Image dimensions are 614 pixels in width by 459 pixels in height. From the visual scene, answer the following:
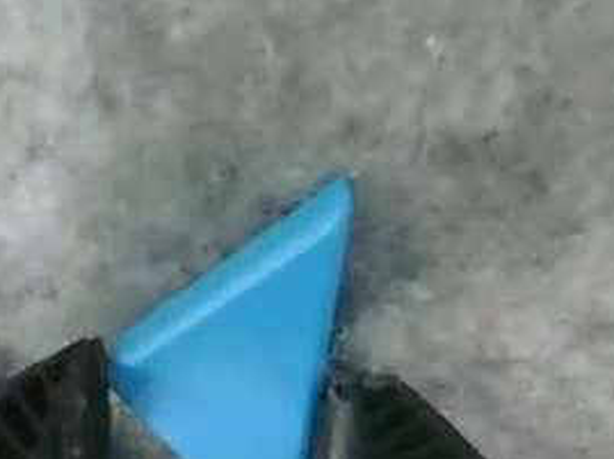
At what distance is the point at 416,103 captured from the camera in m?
0.110

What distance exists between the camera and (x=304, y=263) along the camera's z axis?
0.354ft

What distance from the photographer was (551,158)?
0.374 ft

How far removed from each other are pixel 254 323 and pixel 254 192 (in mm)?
14

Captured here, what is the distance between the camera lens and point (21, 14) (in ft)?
0.333

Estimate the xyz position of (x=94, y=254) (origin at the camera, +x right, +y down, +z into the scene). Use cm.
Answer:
(-2.4, 0.3, 11.5)

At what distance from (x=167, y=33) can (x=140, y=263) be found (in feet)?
0.089

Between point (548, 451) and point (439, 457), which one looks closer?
point (439, 457)

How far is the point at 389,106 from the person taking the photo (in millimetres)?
110

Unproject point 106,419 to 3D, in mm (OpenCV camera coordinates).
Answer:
(-22, 21, 113)

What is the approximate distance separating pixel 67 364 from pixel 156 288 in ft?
0.045

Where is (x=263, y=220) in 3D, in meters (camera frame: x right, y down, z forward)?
(-0.005, -0.001, 0.115)

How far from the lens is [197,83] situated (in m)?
0.107

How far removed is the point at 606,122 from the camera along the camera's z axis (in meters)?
0.113

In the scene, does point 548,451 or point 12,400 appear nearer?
point 12,400

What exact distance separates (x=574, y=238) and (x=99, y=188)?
5.2 cm

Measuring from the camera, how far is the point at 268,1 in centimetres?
10.3

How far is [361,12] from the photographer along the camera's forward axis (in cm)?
10.5

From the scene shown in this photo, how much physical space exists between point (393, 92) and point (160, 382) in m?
0.040
